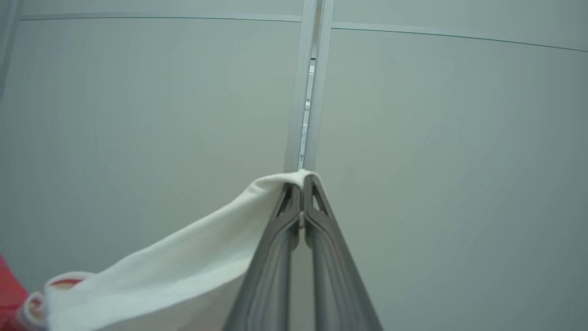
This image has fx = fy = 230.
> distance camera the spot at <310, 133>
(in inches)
23.4in
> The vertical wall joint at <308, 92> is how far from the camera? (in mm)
600mm
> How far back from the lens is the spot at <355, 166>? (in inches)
23.0in
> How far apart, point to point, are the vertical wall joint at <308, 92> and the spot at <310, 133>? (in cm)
10.8cm
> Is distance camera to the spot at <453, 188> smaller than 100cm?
yes
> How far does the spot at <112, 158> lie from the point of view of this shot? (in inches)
24.6in
